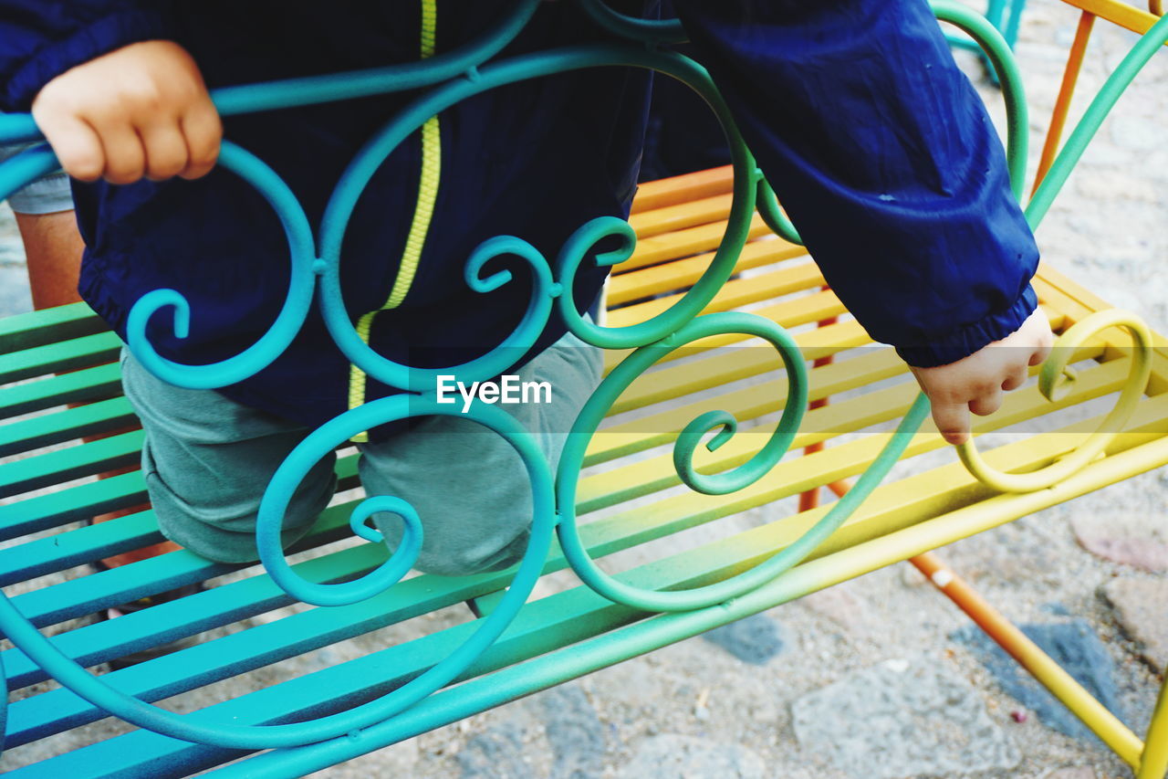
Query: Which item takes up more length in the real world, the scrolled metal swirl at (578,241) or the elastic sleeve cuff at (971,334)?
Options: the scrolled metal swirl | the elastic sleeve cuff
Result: the scrolled metal swirl
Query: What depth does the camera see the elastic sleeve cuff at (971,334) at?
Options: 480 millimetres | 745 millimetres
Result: 745 millimetres
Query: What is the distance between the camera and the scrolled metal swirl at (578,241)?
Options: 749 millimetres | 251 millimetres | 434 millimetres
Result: 749 millimetres
